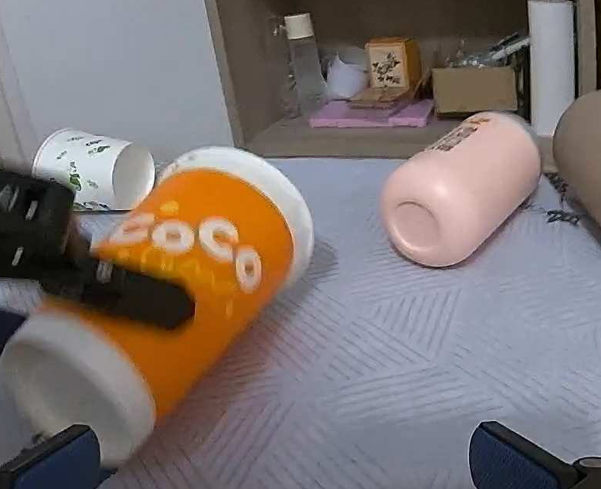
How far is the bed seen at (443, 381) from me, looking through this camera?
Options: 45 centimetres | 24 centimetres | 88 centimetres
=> 24 centimetres
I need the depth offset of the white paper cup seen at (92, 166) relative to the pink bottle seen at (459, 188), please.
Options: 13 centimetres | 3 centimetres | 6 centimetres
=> 13 centimetres
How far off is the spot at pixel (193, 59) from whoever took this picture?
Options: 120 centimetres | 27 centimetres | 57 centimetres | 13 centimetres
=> 120 centimetres
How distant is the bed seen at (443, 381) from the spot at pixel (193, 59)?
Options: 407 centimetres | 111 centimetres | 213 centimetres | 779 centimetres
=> 111 centimetres
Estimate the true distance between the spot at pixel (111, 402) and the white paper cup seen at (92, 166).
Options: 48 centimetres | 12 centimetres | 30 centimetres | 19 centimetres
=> 30 centimetres
